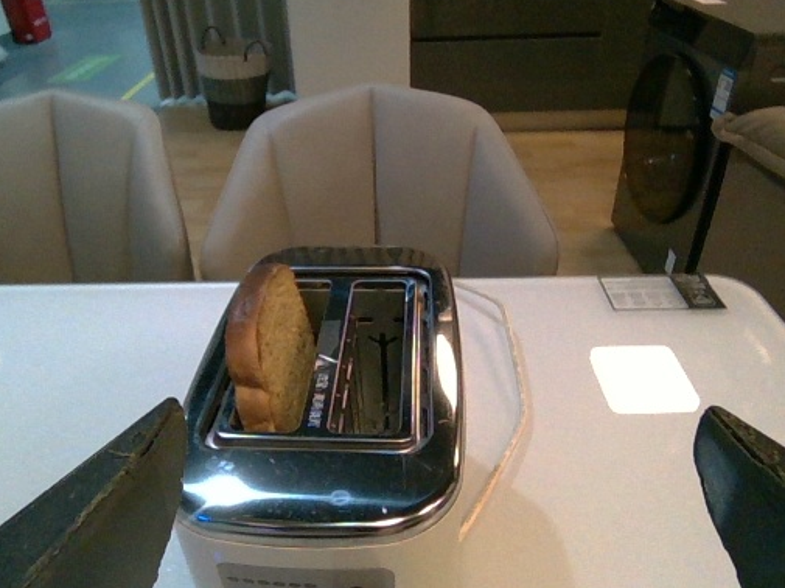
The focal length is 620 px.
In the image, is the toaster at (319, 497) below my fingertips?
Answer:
Yes.
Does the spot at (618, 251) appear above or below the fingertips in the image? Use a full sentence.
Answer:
In the image, the spot at (618, 251) is above the fingertips.
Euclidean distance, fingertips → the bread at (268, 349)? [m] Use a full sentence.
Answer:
Right now, the bread at (268, 349) is 0.246 m from the gripper tips.
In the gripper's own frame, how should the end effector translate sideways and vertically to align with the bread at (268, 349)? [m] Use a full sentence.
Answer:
Aligning the claw with the bread at (268, 349) in the tool frame takes 0.074 m to the left and 0.127 m down.
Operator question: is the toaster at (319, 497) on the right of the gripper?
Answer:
No
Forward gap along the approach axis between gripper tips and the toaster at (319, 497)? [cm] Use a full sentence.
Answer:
Looking down the gripper's axis, the fingertips are behind the toaster at (319, 497) by 11.7 cm.
